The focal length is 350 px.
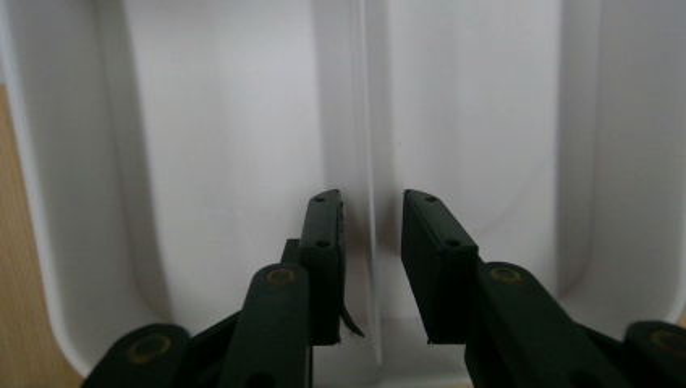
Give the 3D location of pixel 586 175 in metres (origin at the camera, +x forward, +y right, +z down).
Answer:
(0.171, 0.120, -0.009)

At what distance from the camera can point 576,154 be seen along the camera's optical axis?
16.9cm

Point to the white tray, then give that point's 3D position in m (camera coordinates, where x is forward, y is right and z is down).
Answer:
(201, 122), at (0.165, -0.066, -0.034)

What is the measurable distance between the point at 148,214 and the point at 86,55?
2.85 inches

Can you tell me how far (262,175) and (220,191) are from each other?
0.022m

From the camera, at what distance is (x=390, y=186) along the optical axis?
0.555ft

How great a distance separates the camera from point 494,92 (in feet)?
0.540

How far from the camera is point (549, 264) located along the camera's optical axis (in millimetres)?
178

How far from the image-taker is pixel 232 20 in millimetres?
159

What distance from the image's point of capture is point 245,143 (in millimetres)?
167

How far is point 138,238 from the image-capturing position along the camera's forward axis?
171mm

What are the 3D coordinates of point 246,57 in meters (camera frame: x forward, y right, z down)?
(0.162, -0.044, -0.063)

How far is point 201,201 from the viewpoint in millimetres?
170

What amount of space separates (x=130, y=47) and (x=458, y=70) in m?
0.152

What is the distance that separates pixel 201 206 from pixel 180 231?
0.017m
